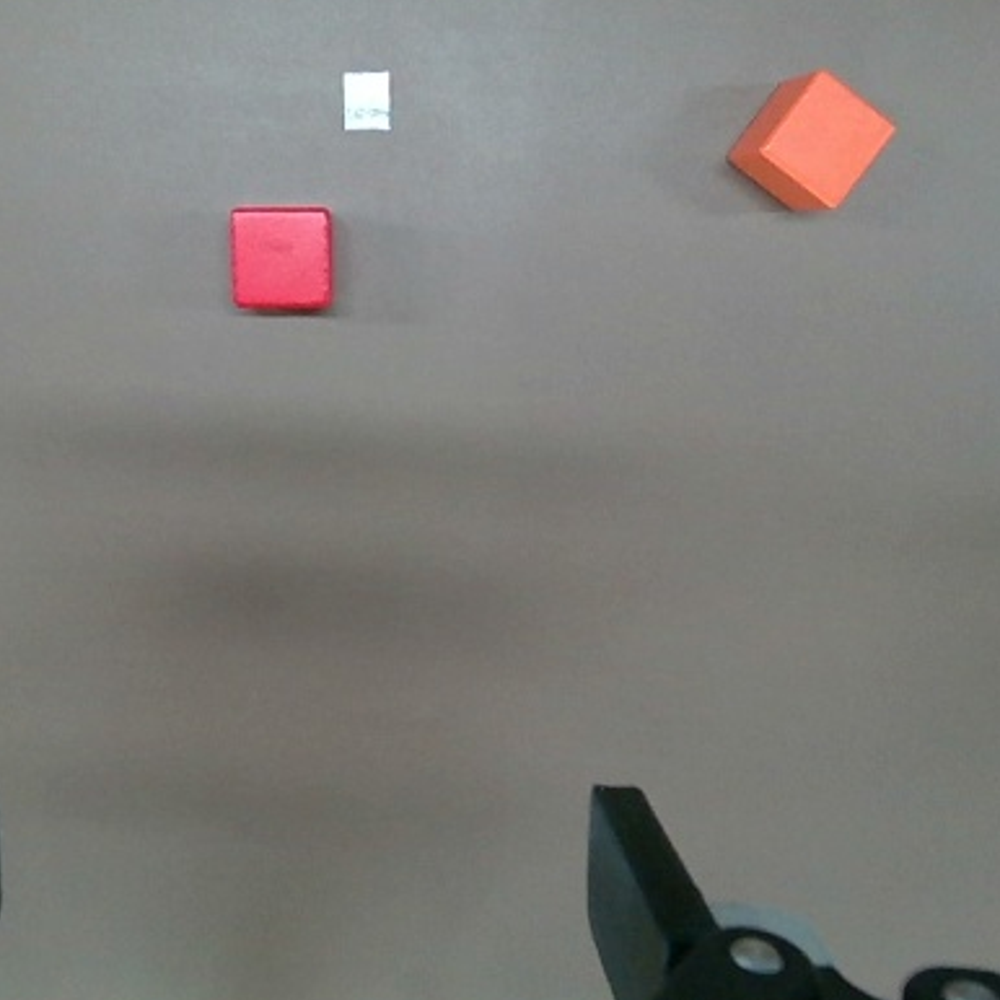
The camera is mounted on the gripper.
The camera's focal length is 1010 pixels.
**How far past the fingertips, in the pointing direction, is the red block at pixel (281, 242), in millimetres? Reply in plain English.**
The remaining forward travel before the fingers are even with the red block at pixel (281, 242) is 352 mm.

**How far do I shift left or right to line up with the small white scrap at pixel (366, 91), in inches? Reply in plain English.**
The lateral shift required before the jaws line up with the small white scrap at pixel (366, 91) is 0.5 in right.

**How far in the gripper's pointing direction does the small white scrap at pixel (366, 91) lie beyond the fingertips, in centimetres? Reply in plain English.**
Projected onto the approach axis, the distance from the fingertips to the small white scrap at pixel (366, 91) comes to 38.9 cm.

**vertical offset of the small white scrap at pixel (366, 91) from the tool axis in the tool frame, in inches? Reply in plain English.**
The TCP, moving up or down in gripper coordinates to center on the small white scrap at pixel (366, 91), needs to go 8.2 in up.

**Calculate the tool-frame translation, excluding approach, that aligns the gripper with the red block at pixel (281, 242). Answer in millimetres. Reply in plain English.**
To line the gripper up with the red block at pixel (281, 242) in its own frame, it should move 30 mm left and 125 mm up.

